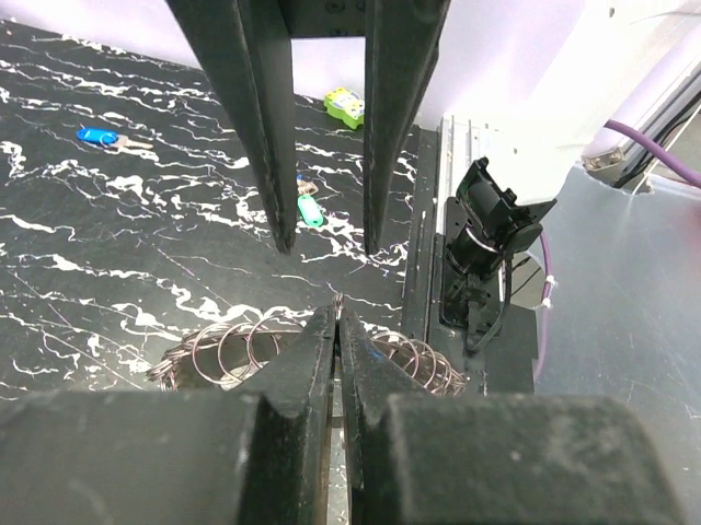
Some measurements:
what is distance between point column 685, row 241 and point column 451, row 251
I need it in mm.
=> 399 millimeters.
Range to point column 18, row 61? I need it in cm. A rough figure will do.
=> 60 centimeters.
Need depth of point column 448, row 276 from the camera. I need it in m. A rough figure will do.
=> 0.51 meters.
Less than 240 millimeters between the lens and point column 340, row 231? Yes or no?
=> No.
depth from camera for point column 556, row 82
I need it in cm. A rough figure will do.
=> 33 centimeters.
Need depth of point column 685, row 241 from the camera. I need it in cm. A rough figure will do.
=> 64 centimeters.
